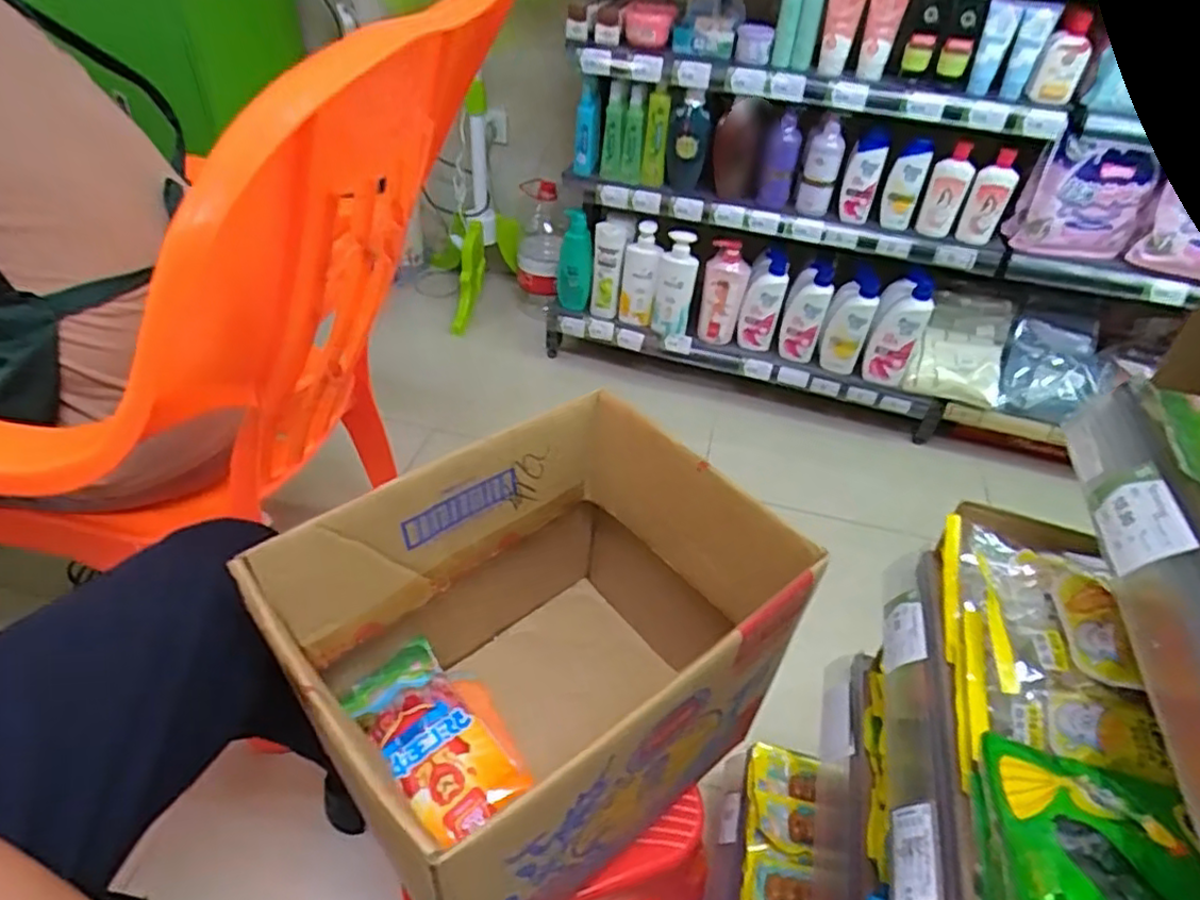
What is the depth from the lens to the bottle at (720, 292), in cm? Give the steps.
Edge pixels: (734, 240), (713, 345)
True size parallel to the image plane: about 23.5 cm
Size in pixels = sqrt((734 - 713)^2 + (345 - 240)^2) = 107 px
Focal length: about 690 px
Distance from the camera = focal length * true size / size in pixels = 690 * 23.5 / 107 = 151.5 cm
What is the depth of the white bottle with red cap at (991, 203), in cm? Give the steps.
Edge pixels: (1011, 147), (968, 245)
True size parallel to the image plane: about 19.7 cm
Size in pixels = sqrt((1011 - 968)^2 + (245 - 147)^2) = 107 px
Distance from the camera = focal length * true size / size in pixels = 690 * 19.7 / 107 = 127.0 cm
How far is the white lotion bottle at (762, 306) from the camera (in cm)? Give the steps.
Edge pixels: (779, 248), (748, 351)
True size parallel to the image plane: about 23.3 cm
Size in pixels = sqrt((779 - 748)^2 + (351 - 248)^2) = 108 px
Distance from the camera = focal length * true size / size in pixels = 690 * 23.3 / 108 = 148.9 cm
